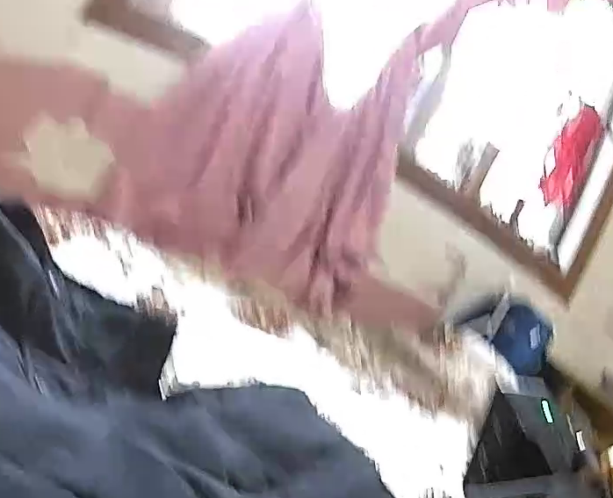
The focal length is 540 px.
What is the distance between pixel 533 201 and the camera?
1708 mm

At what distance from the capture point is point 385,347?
4.674 ft

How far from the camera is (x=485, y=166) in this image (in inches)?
64.03

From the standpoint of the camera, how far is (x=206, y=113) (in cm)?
123.9

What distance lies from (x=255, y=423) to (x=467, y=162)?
1370 mm

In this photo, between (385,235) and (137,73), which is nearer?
(137,73)

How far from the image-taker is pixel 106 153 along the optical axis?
121.1 cm

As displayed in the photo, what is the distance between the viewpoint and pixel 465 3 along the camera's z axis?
1.47 metres

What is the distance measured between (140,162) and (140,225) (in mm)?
149

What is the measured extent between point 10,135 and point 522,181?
147.4 centimetres

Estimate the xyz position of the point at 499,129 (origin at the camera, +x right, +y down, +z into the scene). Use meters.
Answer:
(0.603, -0.403, 1.622)

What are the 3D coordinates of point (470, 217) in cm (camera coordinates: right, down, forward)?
(50.3, -11.6, 163.7)

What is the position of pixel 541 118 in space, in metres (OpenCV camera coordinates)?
(0.772, -0.473, 1.659)

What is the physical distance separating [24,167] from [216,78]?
48.8 centimetres

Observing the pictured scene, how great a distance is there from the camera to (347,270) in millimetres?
1437

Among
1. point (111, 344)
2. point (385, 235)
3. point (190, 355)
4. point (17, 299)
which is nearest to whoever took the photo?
point (17, 299)

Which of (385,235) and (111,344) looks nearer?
(111,344)

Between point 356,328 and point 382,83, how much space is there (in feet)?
2.20

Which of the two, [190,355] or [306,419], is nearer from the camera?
[306,419]

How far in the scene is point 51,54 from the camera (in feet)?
3.67

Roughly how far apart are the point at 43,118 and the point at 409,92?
93.6cm

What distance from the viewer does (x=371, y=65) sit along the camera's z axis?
1435mm

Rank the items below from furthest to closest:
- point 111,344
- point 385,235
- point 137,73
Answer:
point 385,235, point 137,73, point 111,344
